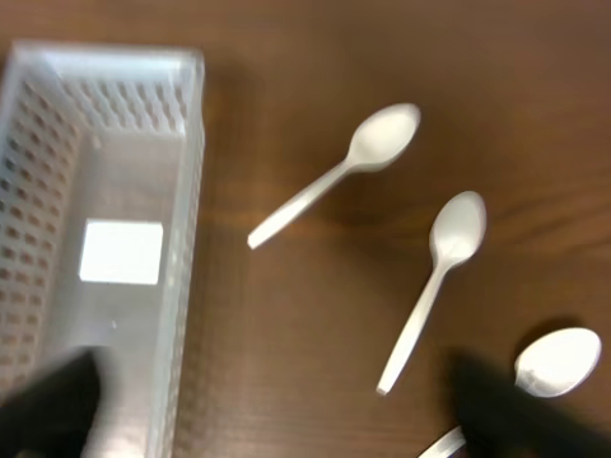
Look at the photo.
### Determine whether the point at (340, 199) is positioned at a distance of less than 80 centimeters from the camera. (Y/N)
Y

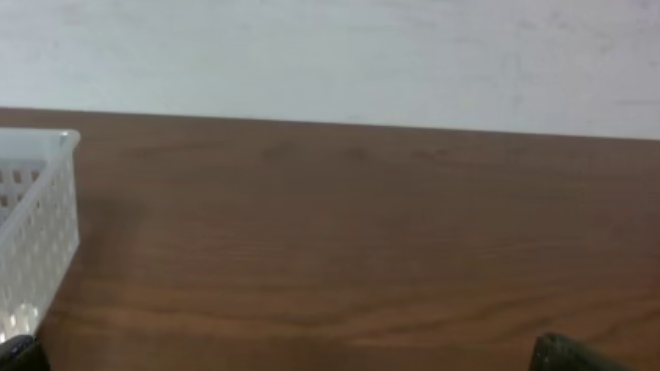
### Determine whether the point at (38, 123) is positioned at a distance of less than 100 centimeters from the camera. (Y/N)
Y

